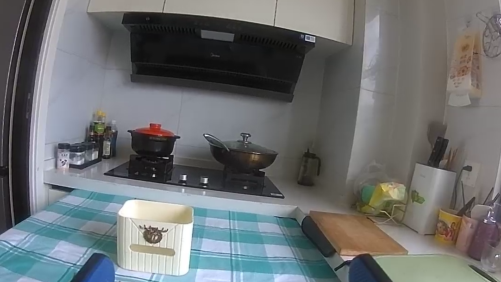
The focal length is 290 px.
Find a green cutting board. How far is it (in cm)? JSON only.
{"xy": [442, 281], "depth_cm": 48.4}
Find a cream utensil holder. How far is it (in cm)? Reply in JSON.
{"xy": [154, 233], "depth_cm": 56.0}
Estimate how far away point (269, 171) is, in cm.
163.2
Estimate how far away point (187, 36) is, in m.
1.280
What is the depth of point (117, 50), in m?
1.473
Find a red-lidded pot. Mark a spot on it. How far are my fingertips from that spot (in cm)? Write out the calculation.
Where the fingertips would meet: at (233, 248), depth ≈ 12.9 cm
Red-lidded pot: at (154, 141), depth ≈ 123.8 cm
Ahead = object depth - fingertip depth = 123.8 - 12.9 = 110.9 cm
Right of the fingertips ≈ -34.2 cm
Down from the fingertips ≈ -16.6 cm
Straight-line distance = √(ahead² + right² + down²) = √(110.9² + (-34.2)² + (-16.6)²) = 117.2 cm
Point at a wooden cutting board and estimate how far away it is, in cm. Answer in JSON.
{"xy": [352, 233], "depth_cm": 75.7}
